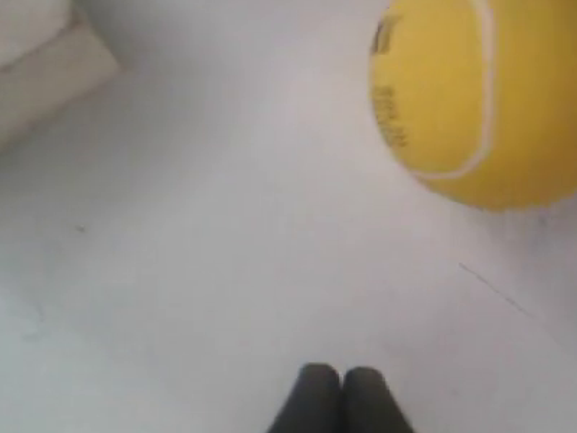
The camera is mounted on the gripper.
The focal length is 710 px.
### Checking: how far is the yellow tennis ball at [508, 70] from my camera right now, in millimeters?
127 millimeters

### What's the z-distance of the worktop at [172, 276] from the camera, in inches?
7.2 inches

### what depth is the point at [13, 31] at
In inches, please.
4.7 inches

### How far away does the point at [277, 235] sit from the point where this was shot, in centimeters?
18.7 centimeters

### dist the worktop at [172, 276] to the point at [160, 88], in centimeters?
4.7 centimeters

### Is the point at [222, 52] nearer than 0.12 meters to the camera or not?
no

